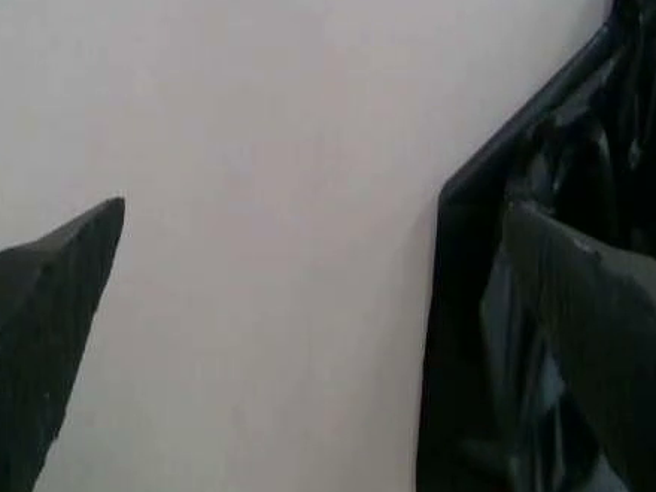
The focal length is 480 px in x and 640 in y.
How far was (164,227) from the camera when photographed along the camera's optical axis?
18.18 inches

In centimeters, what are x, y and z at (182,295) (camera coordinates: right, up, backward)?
(-14.8, -3.8, -47.8)

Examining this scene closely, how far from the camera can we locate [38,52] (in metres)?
0.42

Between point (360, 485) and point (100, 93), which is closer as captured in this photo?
point (100, 93)

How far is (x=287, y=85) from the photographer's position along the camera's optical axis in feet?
1.43

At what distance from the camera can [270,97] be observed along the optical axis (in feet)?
1.44

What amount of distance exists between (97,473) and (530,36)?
0.55 meters

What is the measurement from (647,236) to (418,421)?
22.9 cm

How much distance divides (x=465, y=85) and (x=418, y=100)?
0.04 metres

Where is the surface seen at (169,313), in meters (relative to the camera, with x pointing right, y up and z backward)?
(-0.163, -0.052, -0.482)

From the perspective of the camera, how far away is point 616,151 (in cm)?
42.1

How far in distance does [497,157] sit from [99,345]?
41.3 cm

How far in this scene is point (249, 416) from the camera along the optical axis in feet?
1.67

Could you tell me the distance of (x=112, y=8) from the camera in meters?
0.42

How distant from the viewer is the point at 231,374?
498mm

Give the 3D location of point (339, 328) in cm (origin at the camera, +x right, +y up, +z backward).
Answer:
(0.9, -6.1, -48.8)

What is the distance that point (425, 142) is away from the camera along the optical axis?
44.9 cm

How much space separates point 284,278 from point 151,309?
0.458 feet

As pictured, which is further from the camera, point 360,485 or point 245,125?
point 360,485

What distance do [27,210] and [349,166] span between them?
12.76 inches
